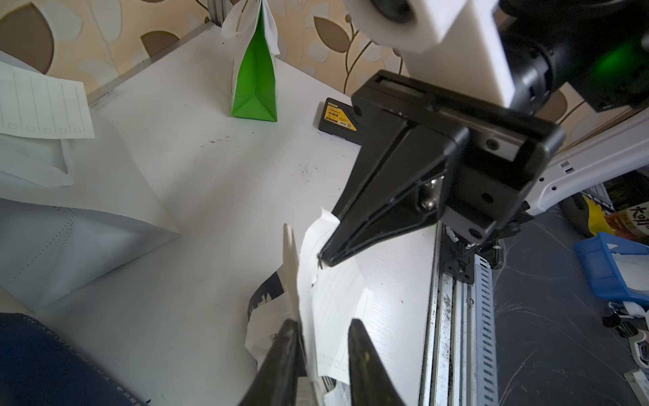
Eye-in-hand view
(1) How much should the hand move in the plane normal to the approach direction to point right at the pale cream lined paper receipt at (55, 109)?
[a] 11 inches to the left, 3 inches up
[b] 11 inches to the right, 3 inches down
[c] 11 inches to the left, 3 inches down
[d] 11 inches to the right, 3 inches up
Solution: [a]
(2) After going 3.2 inches forward, am I still short of the pale cream lined paper receipt at (55, 109)?
[a] Yes
[b] No
Solution: [a]
